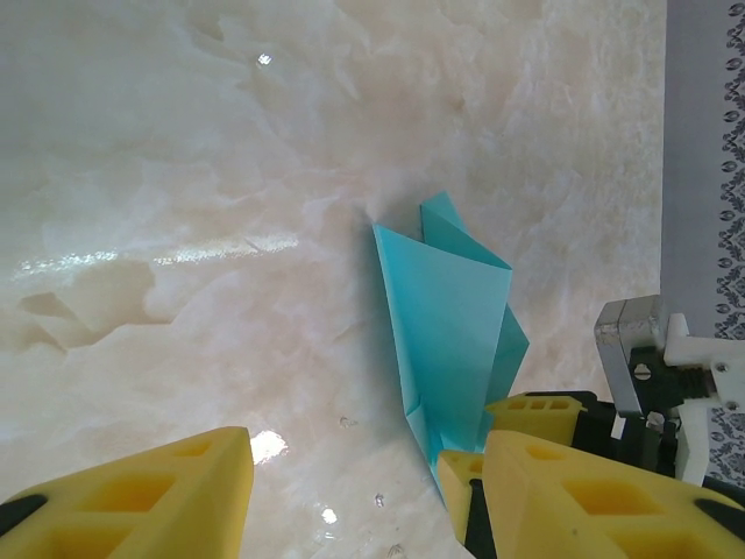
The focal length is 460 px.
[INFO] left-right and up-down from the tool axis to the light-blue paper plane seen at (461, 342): Right 47 mm, down 56 mm
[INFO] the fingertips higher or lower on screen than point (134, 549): Higher
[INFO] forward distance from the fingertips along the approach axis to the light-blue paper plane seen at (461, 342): 126 mm
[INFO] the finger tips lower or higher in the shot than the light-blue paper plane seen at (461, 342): Lower
